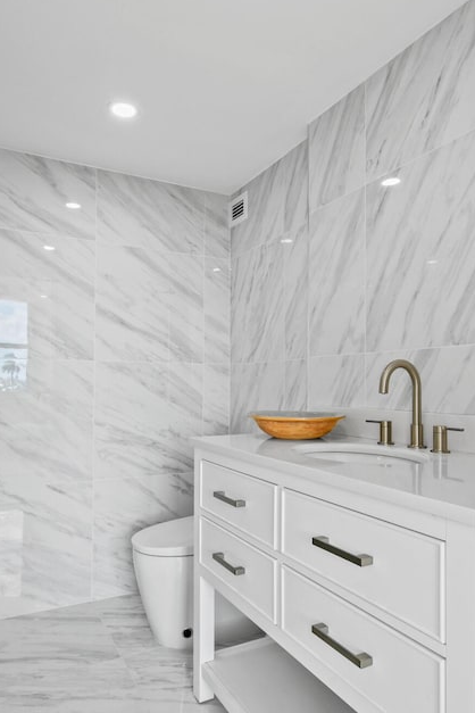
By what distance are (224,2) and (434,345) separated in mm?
1195

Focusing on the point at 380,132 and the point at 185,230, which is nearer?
the point at 380,132

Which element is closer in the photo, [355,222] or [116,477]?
[355,222]

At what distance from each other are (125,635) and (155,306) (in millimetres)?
1568

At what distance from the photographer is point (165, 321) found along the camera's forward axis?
9.63 ft

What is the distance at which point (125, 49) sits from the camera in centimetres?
186

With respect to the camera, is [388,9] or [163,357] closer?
[388,9]

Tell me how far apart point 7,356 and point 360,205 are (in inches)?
66.3

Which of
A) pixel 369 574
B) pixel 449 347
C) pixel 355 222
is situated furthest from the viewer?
pixel 355 222

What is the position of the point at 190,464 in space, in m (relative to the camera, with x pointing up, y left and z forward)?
(-0.59, 0.26, 2.99)

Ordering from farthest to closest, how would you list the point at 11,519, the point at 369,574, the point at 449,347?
the point at 11,519, the point at 449,347, the point at 369,574

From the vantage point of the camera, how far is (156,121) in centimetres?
236

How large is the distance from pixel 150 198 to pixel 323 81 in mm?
1175

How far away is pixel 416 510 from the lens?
3.22 ft

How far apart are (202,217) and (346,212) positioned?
1.14m

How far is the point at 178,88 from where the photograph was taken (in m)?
2.11

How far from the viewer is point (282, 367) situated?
2588 mm

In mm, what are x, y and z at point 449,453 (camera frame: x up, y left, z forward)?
(-280, -609, 1607)

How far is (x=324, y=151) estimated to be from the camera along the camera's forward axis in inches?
90.1

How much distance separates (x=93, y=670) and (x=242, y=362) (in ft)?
5.20

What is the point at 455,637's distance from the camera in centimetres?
90

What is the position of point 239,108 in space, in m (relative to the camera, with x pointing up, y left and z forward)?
(1.00, 0.00, 2.26)

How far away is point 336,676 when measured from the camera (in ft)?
3.90
